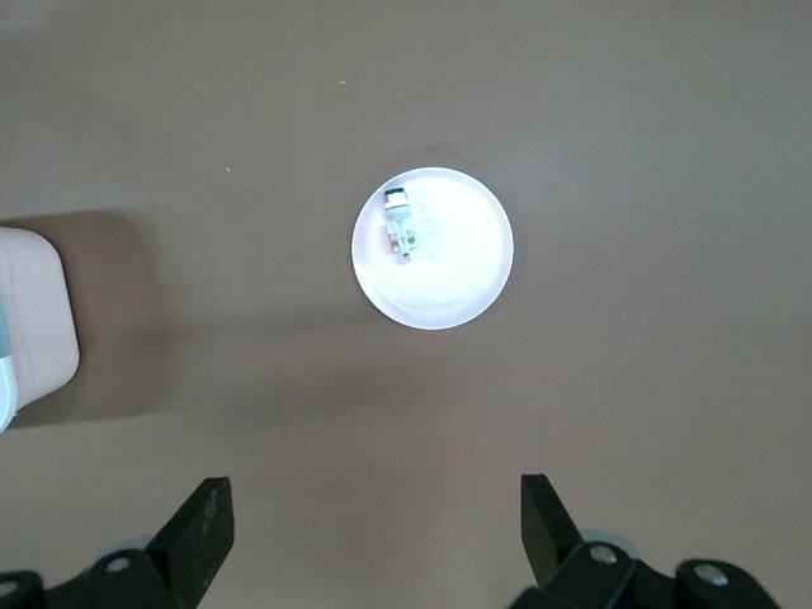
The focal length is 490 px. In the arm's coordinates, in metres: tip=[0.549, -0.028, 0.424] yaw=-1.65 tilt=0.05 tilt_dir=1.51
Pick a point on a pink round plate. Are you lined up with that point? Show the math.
Pink round plate: pixel (433, 248)
Where the gripper would land: (415, 315)
Gap right in the picture ≈ 0.022 m
Gap up in the picture ≈ 0.079 m
Picture right, in the arm's axes = (cos(yaw), sin(yaw)) = (cos(-1.65), sin(-1.65)) = (-0.079, -0.997)
Picture up, in the arm's axes = (-sin(yaw), cos(yaw)) = (0.997, -0.079)
Move = gap right · picture right + gap up · picture up = 0.022 · (-0.079, -0.997) + 0.079 · (0.997, -0.079) = (0.077, -0.028) m
New position = tip + move = (0.549, -0.028) + (0.077, -0.028) = (0.626, -0.056) m
Length of the move = √(0.077² + (-0.028)²) = 0.082 m
Lined up (within 0.02 m)? 0.082 ≥ 0.02, so no
